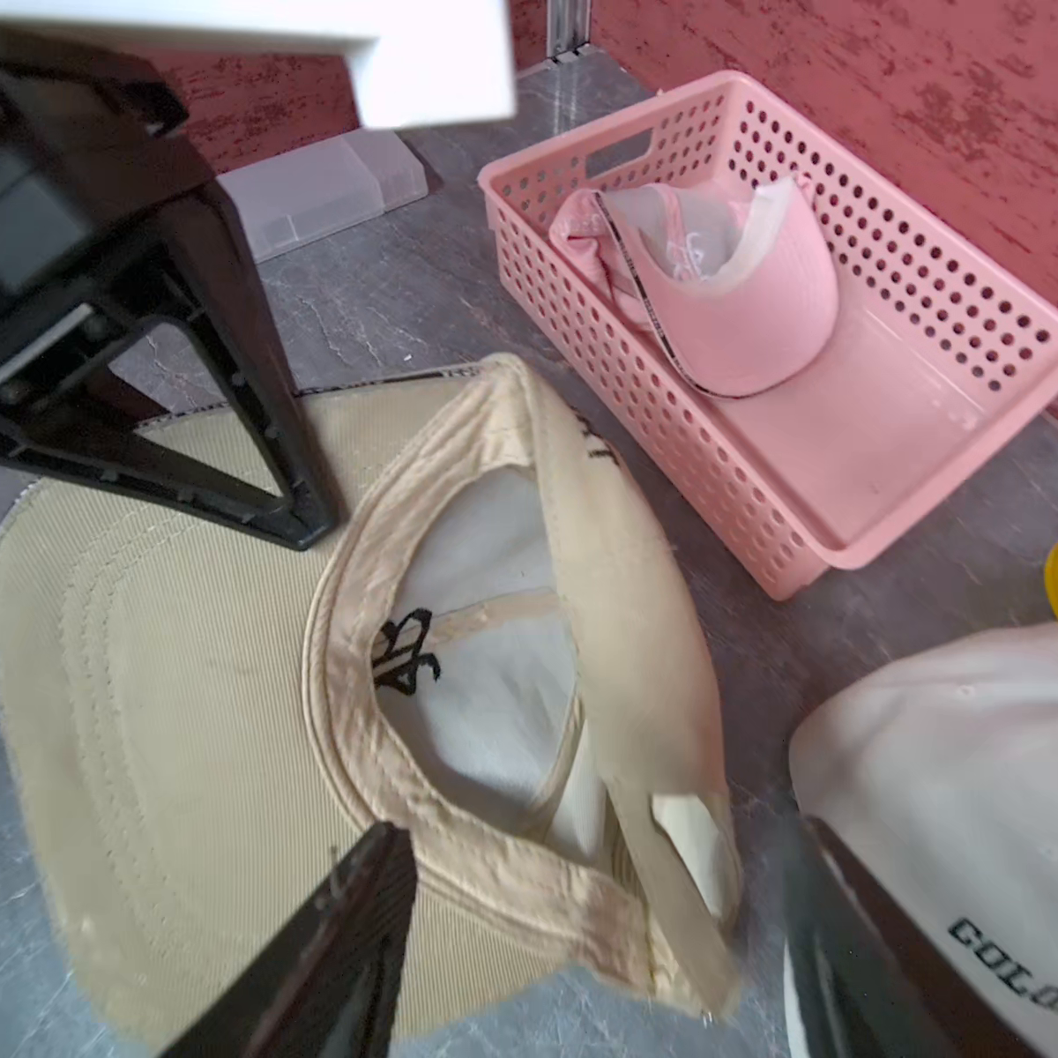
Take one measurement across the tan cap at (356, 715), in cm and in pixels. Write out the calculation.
Physical span ≈ 19.6 cm
Opposite edges: (11, 758), (712, 671)
Span in the image = sqrt((712 - 11)^2 + (758 - 671)^2) = 706 px
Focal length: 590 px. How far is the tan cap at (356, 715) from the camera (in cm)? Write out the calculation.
Distance from the camera = focal length * physical span / span in the image = 590 * 19.6 / 706 = 16.4 cm
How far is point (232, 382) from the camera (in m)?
0.132
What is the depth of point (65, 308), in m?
0.106
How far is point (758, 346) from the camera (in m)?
0.439
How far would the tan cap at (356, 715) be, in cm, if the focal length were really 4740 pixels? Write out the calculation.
Distance from the camera = focal length * physical span / span in the image = 4740 * 19.6 / 706 = 131.6 cm
